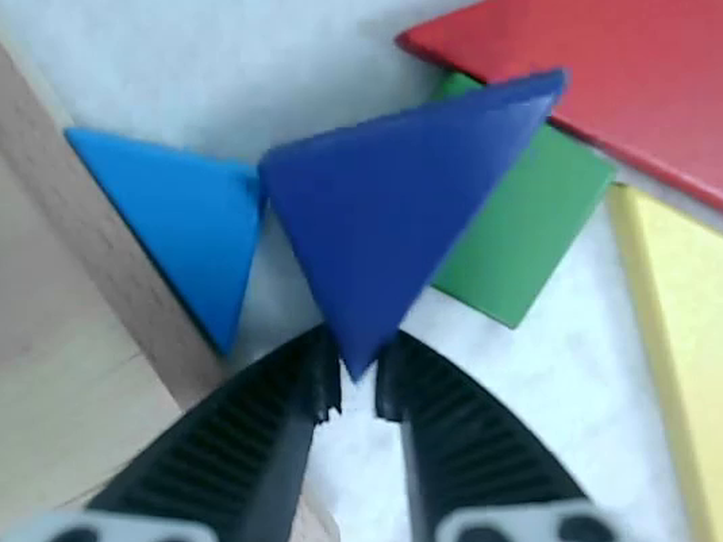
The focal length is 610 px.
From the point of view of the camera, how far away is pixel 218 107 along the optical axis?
0.107 metres

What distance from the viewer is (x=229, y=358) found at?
4.70 inches

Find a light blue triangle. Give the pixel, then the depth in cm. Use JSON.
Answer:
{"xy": [188, 216], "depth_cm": 10.9}

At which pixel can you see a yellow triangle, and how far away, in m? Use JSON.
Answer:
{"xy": [715, 339], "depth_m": 0.121}

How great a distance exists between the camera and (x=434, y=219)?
3.82 inches

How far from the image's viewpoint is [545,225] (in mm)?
111

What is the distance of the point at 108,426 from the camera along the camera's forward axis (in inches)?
4.65

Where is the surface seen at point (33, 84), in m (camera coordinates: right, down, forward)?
(-0.054, -0.031, 0.101)

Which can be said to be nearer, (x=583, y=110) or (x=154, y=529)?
(x=154, y=529)

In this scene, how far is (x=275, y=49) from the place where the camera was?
0.105m

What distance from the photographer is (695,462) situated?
0.127 meters

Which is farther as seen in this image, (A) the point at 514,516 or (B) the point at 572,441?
(B) the point at 572,441

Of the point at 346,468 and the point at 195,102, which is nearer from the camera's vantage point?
the point at 195,102

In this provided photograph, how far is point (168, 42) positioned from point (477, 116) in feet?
0.178

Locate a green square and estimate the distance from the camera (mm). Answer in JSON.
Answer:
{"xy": [526, 222], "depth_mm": 111}

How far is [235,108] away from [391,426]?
0.069 m

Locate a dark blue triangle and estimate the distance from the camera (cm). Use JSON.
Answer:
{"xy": [391, 191], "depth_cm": 9.5}

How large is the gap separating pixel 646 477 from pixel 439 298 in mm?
64

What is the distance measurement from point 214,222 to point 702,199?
0.303 feet

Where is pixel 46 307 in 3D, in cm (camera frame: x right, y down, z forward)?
(-5.7, 0.7, 11.2)

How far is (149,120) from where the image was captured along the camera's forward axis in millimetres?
106

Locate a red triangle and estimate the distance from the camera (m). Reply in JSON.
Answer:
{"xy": [654, 54], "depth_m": 0.106}
